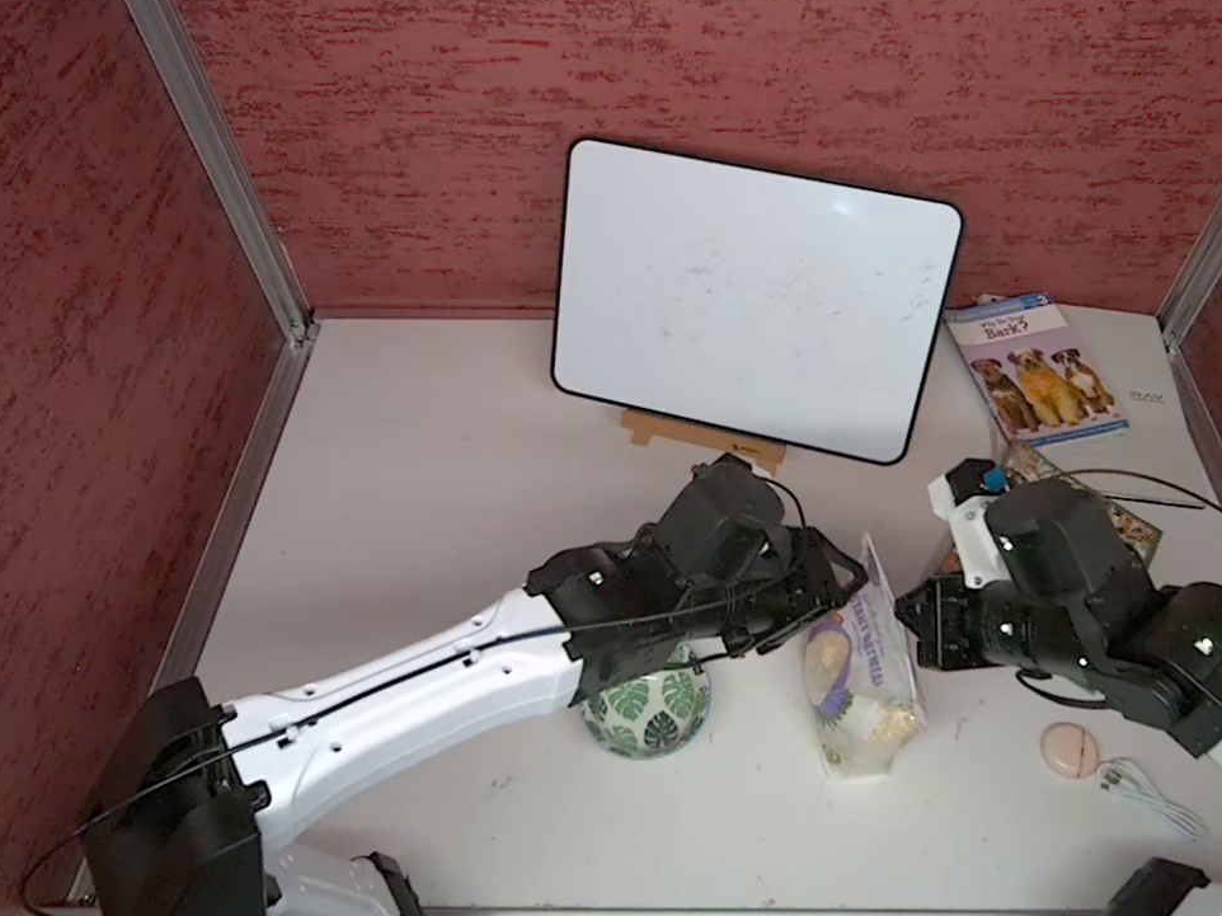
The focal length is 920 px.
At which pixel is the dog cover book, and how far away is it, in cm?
(1042, 388), 113.1 cm
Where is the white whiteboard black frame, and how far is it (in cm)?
(792, 316), 97.5 cm
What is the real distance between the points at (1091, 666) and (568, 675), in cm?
30.0
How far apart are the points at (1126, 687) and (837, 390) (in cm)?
51.0
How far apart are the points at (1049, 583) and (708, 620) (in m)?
0.217
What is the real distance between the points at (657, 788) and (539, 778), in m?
0.110
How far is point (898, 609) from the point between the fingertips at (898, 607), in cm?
0.7
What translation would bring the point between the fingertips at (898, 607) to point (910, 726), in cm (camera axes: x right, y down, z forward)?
1.8, 10.8, 3.7
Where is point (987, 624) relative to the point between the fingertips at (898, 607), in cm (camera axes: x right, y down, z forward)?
3.4, -1.5, -11.9
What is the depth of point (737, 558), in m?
0.583
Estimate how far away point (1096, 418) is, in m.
1.102
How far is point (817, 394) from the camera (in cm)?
98.3
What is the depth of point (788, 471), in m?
1.073
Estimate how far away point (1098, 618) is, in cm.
53.0
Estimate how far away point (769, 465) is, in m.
1.069
